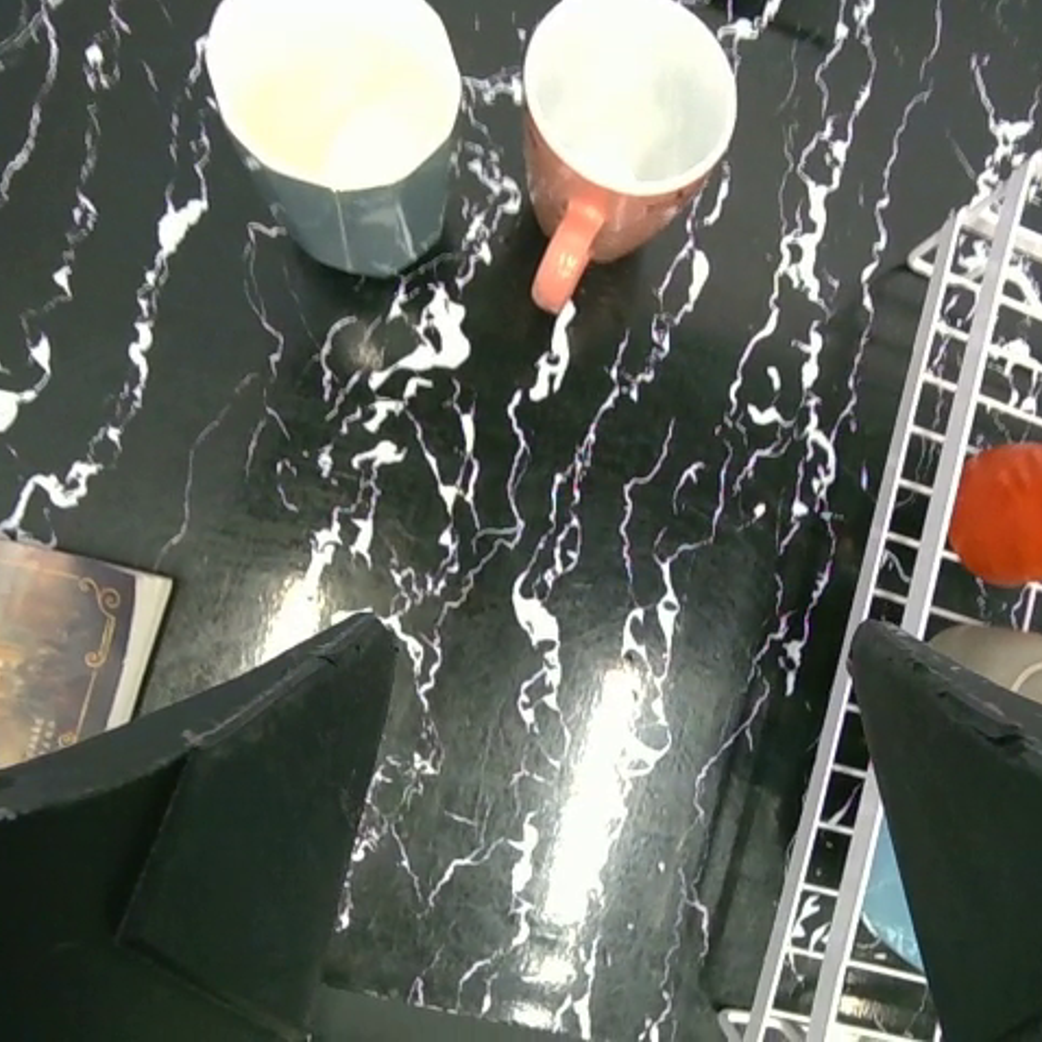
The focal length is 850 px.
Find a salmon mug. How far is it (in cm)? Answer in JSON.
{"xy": [626, 77], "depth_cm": 33.9}
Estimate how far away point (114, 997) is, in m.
0.071
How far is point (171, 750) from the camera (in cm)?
8.4
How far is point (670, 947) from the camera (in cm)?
39.2
